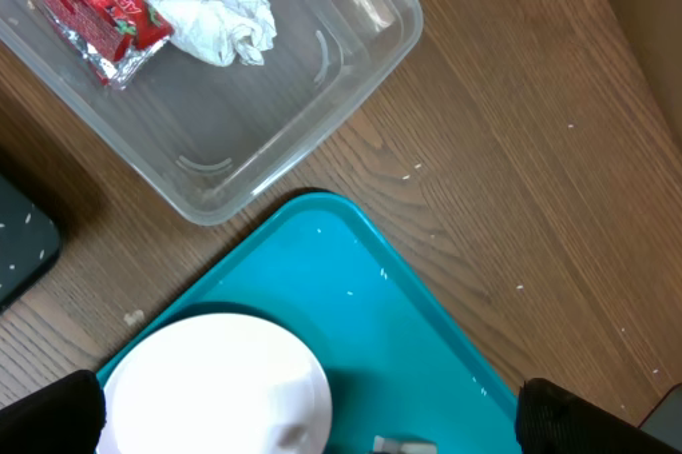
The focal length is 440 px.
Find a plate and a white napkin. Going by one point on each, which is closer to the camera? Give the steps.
Plate: pixel (219, 393), depth ≈ 35.5 cm
White napkin: pixel (225, 27), depth ≈ 27.7 cm
Depths: 27.7 < 35.5
Answer: white napkin
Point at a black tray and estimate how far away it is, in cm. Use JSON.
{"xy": [26, 242], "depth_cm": 29.9}
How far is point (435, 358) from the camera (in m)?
0.407
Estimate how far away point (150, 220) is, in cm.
32.8
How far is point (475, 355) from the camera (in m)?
0.408
